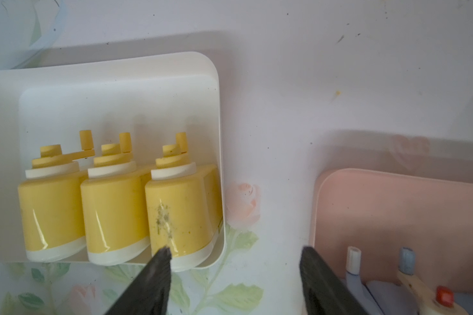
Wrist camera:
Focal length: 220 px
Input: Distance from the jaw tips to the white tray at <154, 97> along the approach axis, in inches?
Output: It's 6.8in.
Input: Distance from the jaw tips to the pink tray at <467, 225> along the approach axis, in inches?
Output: It's 3.4in.
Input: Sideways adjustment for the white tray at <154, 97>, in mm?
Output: Probably 94mm to the left.
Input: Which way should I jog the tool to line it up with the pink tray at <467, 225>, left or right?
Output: Going by the photo, right.
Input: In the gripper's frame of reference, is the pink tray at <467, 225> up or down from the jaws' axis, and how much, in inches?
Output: The gripper should go 3.1in down.
